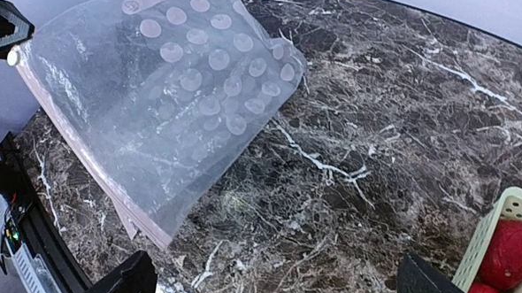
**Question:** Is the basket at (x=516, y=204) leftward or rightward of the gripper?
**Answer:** right

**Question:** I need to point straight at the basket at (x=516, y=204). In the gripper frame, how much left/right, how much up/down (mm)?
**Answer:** right 244, then down 91

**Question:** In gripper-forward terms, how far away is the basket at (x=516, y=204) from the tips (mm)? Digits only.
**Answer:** 110

